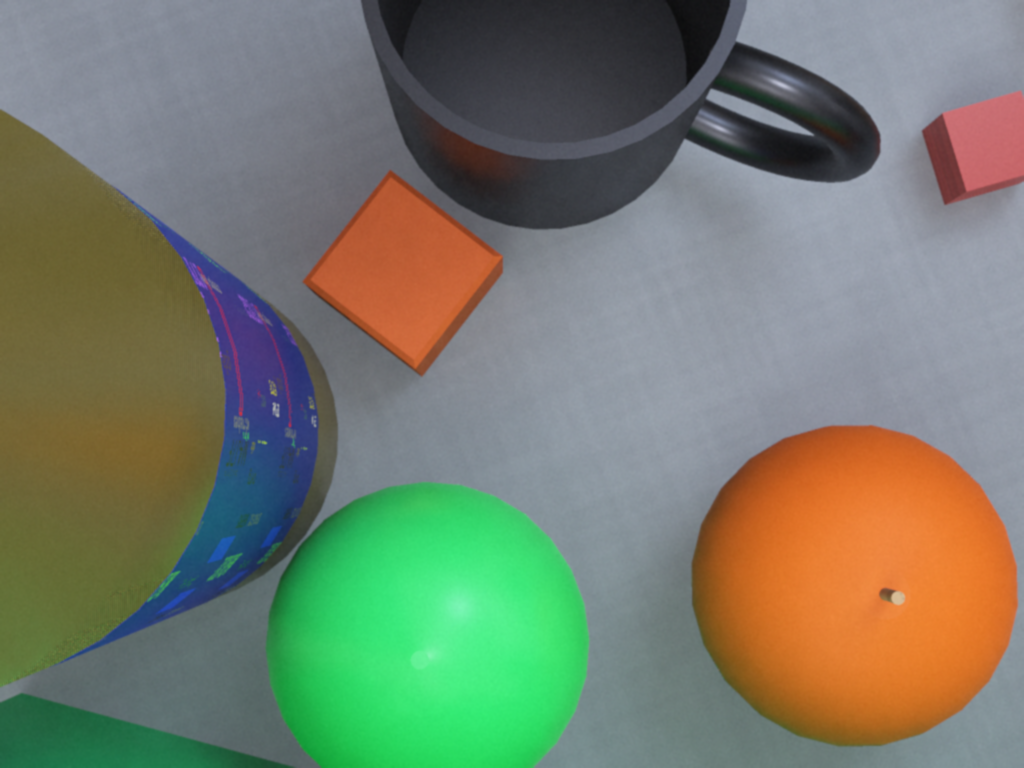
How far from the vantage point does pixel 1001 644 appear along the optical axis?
324 mm

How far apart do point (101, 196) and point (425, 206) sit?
0.528 ft

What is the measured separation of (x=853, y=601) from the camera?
311 mm

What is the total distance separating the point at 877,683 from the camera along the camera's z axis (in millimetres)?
314

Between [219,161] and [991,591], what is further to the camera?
[219,161]

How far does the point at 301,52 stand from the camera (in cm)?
37.9

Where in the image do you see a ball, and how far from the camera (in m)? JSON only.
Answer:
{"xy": [427, 634], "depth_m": 0.306}

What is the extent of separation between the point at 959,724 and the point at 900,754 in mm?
15

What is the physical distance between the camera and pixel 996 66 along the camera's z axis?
38.0 centimetres

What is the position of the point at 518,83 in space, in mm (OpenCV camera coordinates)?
(2, -69, 375)

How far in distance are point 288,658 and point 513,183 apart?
0.103 m

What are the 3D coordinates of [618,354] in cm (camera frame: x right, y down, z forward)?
(2.5, -0.7, 37.5)

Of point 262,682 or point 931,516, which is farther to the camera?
point 262,682

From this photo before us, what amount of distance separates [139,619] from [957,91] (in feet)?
0.775

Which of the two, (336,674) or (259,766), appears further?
(259,766)

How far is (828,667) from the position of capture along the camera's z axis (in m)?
0.314

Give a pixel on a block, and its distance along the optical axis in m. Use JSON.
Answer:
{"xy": [978, 147], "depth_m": 0.360}

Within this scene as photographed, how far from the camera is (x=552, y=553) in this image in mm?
330

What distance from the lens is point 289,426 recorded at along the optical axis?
0.952 feet
